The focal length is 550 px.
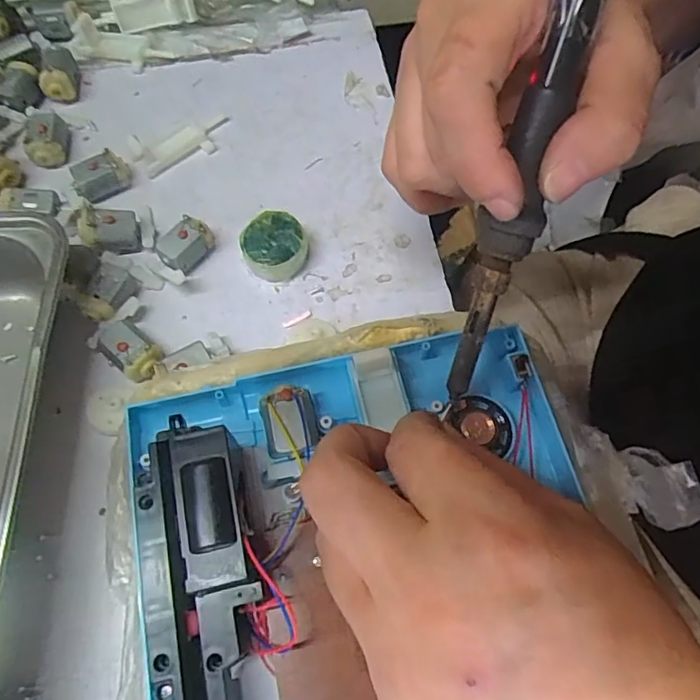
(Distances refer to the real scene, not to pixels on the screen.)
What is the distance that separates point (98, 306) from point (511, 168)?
19.6cm

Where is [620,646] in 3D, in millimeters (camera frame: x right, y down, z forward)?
(65, 71, 132)

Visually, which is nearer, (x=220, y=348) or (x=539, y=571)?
(x=539, y=571)

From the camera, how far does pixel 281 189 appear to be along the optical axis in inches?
12.27

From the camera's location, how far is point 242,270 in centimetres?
28.9

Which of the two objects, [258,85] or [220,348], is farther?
[258,85]

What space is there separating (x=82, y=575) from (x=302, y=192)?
0.716ft

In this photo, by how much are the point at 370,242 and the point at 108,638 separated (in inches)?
8.62

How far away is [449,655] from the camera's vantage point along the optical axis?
5.27 inches

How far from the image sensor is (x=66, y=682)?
21.5cm

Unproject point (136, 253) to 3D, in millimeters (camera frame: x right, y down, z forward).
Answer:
(-112, -50, 288)

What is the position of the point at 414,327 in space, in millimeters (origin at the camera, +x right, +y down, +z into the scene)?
(27, -10, 231)

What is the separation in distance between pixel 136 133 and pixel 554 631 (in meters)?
0.324

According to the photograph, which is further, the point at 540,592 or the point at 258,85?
the point at 258,85

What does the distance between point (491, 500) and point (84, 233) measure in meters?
0.236

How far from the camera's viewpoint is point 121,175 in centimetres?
29.8

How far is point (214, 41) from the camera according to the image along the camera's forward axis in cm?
35.2

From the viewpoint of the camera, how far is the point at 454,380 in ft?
0.690

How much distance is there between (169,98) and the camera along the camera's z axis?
0.331 m

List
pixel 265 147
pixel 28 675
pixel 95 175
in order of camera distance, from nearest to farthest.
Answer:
pixel 28 675 < pixel 95 175 < pixel 265 147

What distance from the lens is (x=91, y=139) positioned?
320mm

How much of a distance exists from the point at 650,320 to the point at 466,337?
13.8 centimetres

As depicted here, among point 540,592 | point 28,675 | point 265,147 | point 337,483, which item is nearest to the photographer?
point 540,592
